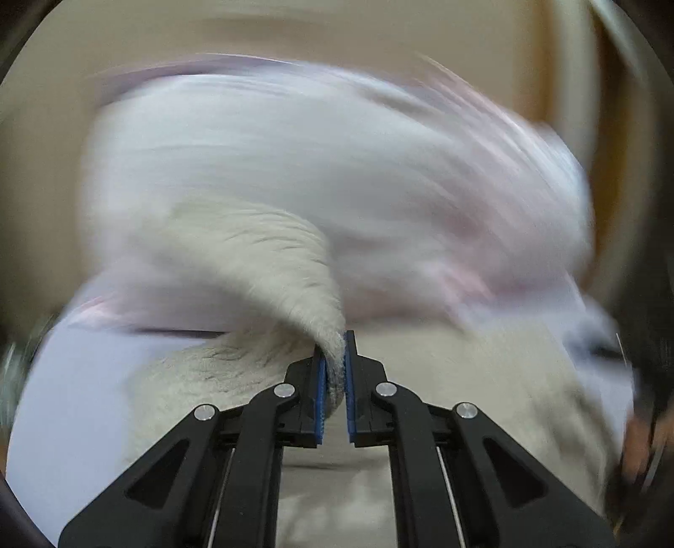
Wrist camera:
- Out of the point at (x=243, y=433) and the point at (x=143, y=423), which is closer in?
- Closer: the point at (x=243, y=433)
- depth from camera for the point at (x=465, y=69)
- 380 millimetres or so.
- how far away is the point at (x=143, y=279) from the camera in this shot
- 211 millimetres.
